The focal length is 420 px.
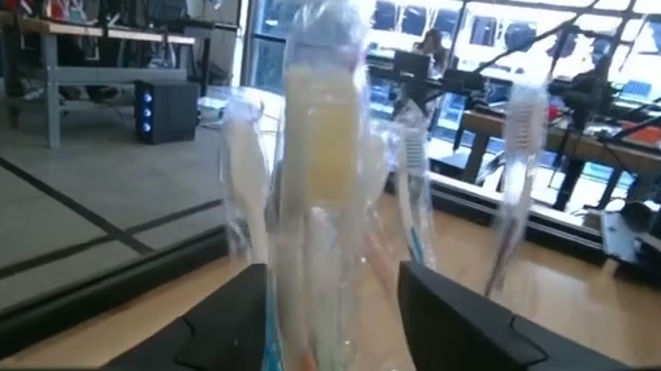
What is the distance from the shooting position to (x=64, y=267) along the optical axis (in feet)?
5.405

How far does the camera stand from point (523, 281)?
44.3cm

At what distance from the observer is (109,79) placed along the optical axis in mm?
3193

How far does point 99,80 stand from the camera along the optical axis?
3.117m

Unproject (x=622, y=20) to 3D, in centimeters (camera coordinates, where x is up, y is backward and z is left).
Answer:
(123.7, -336.0, -218.1)

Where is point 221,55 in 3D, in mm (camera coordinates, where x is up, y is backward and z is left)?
(1525, -4933, 1287)

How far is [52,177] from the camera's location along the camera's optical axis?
244.7 cm

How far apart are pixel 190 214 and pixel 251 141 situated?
2.312 metres

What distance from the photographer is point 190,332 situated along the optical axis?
0.065m

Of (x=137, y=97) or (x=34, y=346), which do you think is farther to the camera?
(x=137, y=97)

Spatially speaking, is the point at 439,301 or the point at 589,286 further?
the point at 589,286

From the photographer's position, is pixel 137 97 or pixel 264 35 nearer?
pixel 137 97

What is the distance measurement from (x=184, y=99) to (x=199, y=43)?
2.873 ft

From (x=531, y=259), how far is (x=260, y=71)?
515.2cm

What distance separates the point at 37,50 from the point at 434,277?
3.639 metres

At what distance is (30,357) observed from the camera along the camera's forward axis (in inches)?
8.94

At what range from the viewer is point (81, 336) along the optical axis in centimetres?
25.1
